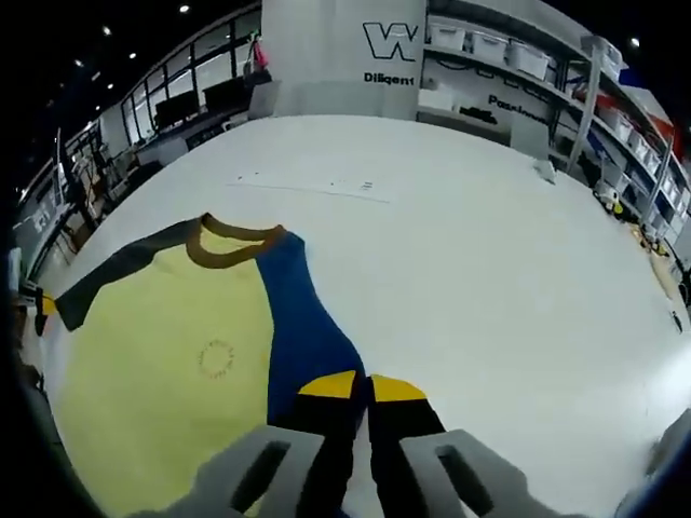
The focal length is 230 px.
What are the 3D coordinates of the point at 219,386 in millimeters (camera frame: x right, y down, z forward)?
(-96, 80, 120)

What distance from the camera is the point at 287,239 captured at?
0.218 m

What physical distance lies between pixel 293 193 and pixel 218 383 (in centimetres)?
25.5

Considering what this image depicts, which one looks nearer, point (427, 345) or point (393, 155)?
point (427, 345)

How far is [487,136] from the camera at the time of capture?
54.59 inches

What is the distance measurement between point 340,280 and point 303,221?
0.317 feet

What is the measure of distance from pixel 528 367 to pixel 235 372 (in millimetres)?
227

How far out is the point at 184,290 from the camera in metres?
0.175

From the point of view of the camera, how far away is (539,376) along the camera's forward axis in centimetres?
13.1

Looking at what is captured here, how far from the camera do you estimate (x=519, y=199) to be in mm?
324

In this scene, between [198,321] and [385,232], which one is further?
[385,232]

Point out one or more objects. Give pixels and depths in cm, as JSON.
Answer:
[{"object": "blue sleeve", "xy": [306, 329], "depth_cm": 14.6}, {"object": "table", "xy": [486, 280], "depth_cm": 20.0}]

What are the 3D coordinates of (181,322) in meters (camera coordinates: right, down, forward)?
(-0.156, 0.045, 0.153)

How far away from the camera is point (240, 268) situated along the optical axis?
0.638 feet

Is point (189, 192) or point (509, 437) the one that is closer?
point (509, 437)

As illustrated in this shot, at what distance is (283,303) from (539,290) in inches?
10.03

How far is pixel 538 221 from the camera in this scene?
0.281m

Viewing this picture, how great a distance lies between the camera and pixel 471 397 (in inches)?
5.06
